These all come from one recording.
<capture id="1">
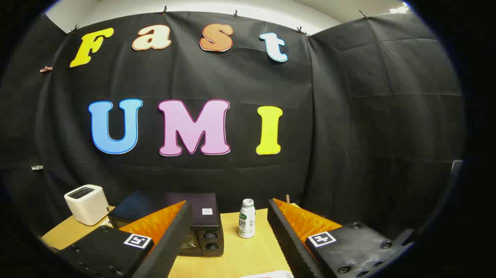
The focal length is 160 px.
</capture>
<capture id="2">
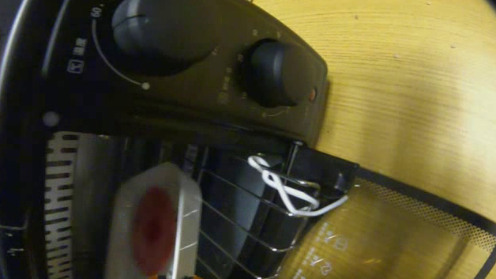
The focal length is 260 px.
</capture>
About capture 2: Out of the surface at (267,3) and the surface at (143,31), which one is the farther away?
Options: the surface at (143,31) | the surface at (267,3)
the surface at (267,3)
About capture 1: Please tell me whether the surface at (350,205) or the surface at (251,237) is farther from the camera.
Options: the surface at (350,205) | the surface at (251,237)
the surface at (350,205)
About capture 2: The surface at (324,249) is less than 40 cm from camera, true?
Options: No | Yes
Yes
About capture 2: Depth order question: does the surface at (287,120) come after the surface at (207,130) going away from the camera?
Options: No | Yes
Yes
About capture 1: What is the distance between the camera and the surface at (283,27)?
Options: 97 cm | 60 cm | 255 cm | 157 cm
97 cm
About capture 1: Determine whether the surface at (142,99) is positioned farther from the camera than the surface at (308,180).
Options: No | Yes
No
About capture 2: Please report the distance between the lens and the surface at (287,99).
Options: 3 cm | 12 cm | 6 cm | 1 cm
12 cm
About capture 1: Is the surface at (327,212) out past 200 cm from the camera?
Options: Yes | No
No
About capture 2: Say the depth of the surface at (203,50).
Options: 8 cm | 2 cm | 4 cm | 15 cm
8 cm
